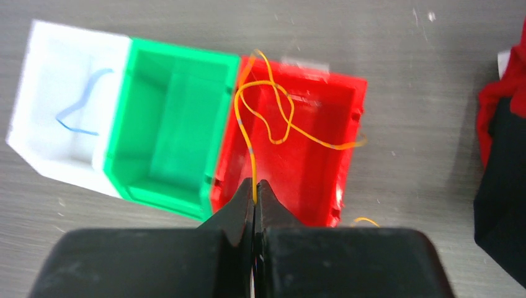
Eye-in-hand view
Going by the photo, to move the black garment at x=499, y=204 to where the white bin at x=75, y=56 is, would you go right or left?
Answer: Left.
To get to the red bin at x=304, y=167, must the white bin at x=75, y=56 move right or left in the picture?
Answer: Right.
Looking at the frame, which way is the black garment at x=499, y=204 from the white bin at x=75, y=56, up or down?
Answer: Down.
